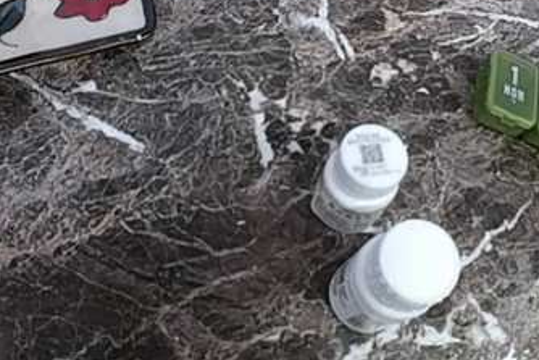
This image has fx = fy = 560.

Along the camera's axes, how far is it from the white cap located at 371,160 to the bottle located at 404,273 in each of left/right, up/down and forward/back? right 0.8 centimeters; down 3.3 centimeters; back 2.8 centimeters
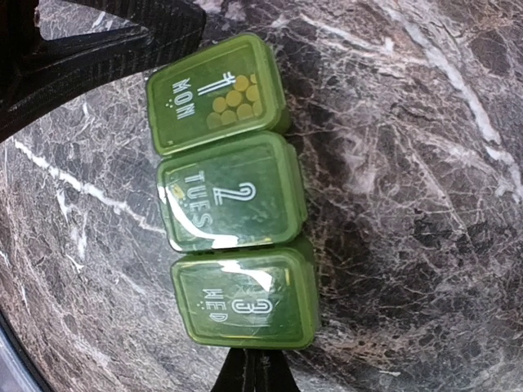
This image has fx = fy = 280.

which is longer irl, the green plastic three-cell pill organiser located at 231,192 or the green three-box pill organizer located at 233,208 the green three-box pill organizer
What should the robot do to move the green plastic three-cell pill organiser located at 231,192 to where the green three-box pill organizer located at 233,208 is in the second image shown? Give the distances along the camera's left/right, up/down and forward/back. right 0.0 centimeters; down 0.4 centimeters; forward 0.0 centimeters
